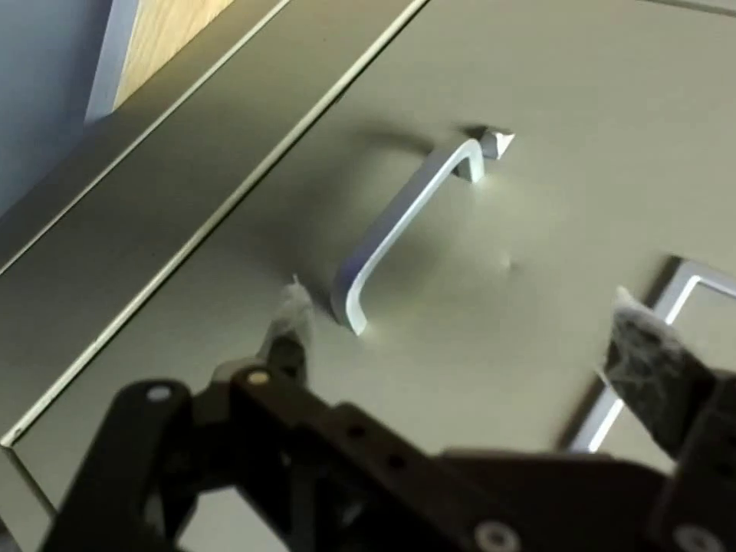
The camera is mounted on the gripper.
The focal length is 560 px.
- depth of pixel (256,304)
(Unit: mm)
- Its depth is about 246mm.
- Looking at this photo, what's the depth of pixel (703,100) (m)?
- That's 0.248m.
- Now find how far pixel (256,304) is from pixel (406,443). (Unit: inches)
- roughly 6.5in
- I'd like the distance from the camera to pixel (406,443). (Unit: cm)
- Roughly 9.0cm from the viewpoint.
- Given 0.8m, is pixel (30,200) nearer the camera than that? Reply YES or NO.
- YES
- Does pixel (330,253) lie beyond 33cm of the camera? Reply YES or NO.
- NO
